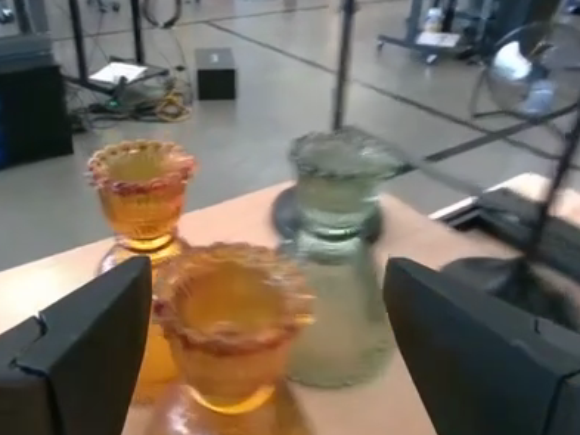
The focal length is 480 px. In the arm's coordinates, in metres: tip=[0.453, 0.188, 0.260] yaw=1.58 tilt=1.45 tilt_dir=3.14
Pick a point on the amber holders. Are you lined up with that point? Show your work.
Amber holders: pixel (226, 320)
Where the gripper would land if lowered vertically: (263, 327)
Gap right in the picture ~ -0.009 m
Gap up in the picture ~ 0.005 m
Picture right, in the arm's axes = (cos(yaw), sin(yaw)) = (cos(1.58), sin(1.58)) = (-0.009, 1.000)
Picture up, in the arm's axes = (-sin(yaw), cos(yaw)) = (-1.000, -0.009)
Move = gap right * picture right + gap up * picture up = -0.009 * (-0.009, 1.000) + 0.005 * (-1.000, -0.009) = (-0.005, -0.009) m
New position = tip + move = (0.453, 0.188) + (-0.005, -0.009) = (0.448, 0.179) m
Length of the move = sqrt((-0.005)**2 + (-0.009)**2) = 0.010 m
Lined up (within 0.02 m)? 0.010 < 0.02, so yes
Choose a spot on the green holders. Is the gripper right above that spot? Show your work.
Green holders: pixel (337, 270)
Where the gripper would land if lowered vertically: (263, 327)
Gap right in the picture ~ 0.037 m
Gap up in the picture ~ 0.066 m
Picture right, in the arm's axes = (cos(yaw), sin(yaw)) = (cos(1.58), sin(1.58)) = (-0.009, 1.000)
Picture up, in the arm's axes = (-sin(yaw), cos(yaw)) = (-1.000, -0.009)
Move = gap right * picture right + gap up * picture up = 0.037 * (-0.009, 1.000) + 0.066 * (-1.000, -0.009) = (-0.066, 0.036) m
New position = tip + move = (0.453, 0.188) + (-0.066, 0.036) = (0.387, 0.224) m
Length of the move = sqrt((-0.066)**2 + 0.036**2) = 0.075 m
Lined up (within 0.02 m)? 0.075 >= 0.02, so no
